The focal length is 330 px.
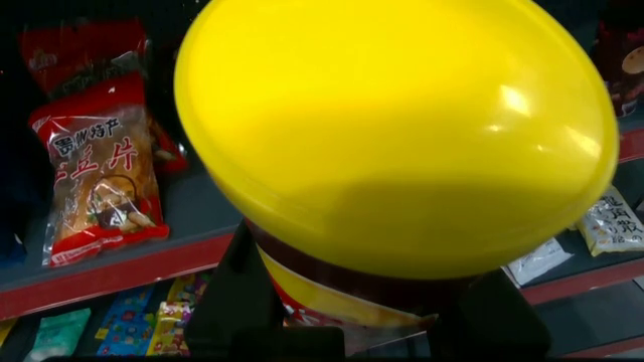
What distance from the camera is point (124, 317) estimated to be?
828 millimetres

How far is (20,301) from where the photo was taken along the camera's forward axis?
450mm

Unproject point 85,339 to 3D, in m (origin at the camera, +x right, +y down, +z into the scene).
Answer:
(-0.608, 0.393, 0.841)

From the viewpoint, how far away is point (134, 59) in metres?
0.540

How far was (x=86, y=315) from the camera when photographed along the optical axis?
88.6cm

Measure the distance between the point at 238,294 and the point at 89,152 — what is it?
510 mm

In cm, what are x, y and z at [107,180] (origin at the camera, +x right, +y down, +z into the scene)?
(-29.4, -0.9, 44.9)

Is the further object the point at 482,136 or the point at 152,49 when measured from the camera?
the point at 152,49

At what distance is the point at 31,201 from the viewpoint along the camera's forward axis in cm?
59.3

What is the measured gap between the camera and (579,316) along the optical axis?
39.79 inches

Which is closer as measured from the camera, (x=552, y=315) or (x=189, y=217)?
(x=189, y=217)

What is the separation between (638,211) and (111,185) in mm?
1111

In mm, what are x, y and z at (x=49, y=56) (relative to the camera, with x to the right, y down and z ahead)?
(-438, -212, 526)

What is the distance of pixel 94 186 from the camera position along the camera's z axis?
0.450 meters

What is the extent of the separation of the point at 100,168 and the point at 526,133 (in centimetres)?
52.9

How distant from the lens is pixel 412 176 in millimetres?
50

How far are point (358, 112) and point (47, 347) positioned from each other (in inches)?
45.22

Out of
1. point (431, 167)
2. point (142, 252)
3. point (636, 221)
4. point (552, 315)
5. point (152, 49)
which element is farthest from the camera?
point (552, 315)

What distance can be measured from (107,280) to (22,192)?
1.027 feet

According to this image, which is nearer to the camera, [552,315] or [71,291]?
[71,291]

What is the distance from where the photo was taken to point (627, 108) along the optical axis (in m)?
0.410

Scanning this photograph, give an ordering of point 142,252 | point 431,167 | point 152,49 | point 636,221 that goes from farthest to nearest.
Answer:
point 636,221 > point 152,49 > point 142,252 > point 431,167

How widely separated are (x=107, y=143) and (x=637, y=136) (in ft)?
2.315
